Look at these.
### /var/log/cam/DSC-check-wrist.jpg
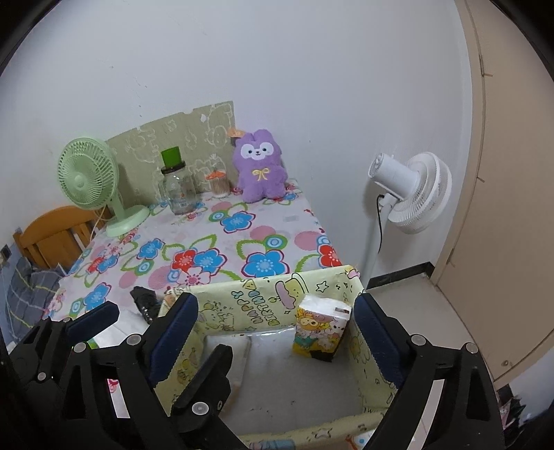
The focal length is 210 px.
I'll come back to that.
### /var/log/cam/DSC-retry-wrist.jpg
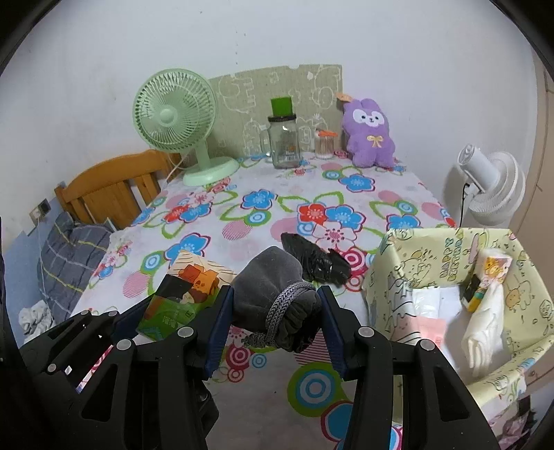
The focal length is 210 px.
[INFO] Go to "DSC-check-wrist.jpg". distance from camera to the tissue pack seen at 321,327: 186 mm
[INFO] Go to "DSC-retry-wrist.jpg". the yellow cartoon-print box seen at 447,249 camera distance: 162 mm
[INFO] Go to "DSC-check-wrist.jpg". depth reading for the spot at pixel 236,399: 177 mm
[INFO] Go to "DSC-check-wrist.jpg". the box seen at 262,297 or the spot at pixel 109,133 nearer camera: the box seen at 262,297
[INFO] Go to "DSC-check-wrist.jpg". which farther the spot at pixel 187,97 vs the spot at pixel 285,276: the spot at pixel 187,97
